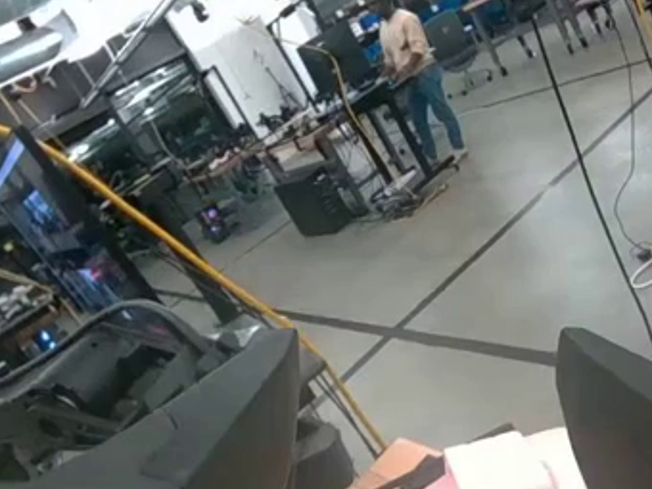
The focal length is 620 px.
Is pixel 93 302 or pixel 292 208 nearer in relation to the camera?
pixel 93 302

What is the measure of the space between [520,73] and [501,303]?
390.9 cm

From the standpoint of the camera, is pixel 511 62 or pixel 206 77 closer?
pixel 206 77

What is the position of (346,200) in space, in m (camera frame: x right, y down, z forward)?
(0.187, -0.379, 5.359)

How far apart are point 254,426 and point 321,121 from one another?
510.9 cm

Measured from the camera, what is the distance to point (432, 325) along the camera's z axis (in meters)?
3.167

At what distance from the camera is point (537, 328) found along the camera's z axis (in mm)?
2616

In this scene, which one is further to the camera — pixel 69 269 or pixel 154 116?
pixel 154 116

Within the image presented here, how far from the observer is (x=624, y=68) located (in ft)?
15.937

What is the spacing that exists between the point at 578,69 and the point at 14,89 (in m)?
4.940

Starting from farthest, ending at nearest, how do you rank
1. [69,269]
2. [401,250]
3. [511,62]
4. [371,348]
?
[511,62]
[401,250]
[371,348]
[69,269]

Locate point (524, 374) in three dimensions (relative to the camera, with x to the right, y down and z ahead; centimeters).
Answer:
(79.0, 51.7, 240.8)

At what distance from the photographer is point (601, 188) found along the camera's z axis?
11.035 feet

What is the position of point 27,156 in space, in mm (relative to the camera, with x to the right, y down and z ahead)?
(-395, -118, 863)

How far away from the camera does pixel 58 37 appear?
534.6 cm

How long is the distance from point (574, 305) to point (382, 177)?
2.766 meters

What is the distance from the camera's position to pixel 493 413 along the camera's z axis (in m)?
2.322

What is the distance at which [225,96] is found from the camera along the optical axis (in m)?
5.690

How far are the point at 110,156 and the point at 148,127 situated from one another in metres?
0.414

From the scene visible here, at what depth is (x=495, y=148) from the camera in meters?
5.083

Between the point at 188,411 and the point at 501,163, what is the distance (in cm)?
489.5

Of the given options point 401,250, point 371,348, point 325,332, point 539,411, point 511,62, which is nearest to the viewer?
point 539,411

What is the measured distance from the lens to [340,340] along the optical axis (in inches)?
141.57
